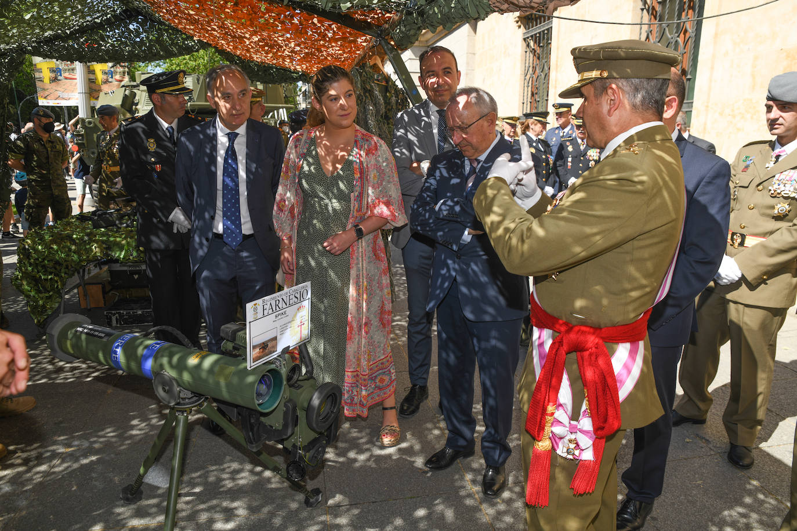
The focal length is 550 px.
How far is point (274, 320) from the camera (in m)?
2.221
